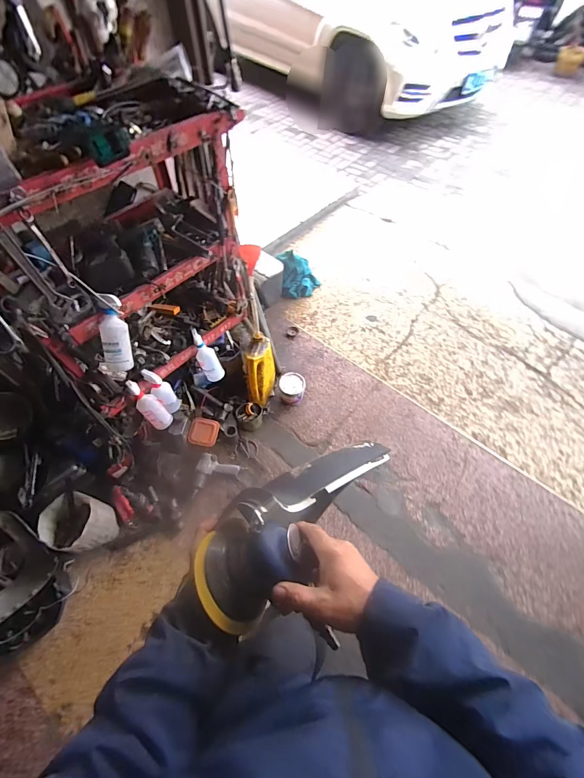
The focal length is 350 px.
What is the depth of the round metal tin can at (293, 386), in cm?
164.4
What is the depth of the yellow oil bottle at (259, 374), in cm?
158.3
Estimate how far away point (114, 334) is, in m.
0.94
